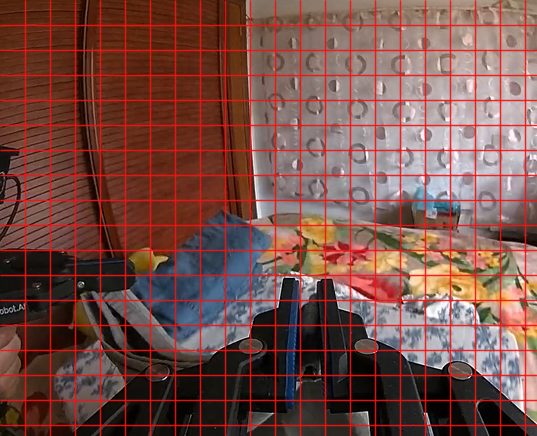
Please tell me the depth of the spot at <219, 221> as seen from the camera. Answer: 64.6 centimetres.
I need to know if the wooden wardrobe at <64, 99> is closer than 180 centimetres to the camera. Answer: Yep.
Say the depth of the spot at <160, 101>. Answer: 105.7 centimetres.
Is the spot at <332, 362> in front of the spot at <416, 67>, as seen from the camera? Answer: Yep.
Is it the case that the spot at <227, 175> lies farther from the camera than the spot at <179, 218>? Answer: Yep.
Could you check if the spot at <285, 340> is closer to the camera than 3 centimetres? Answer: Nope.
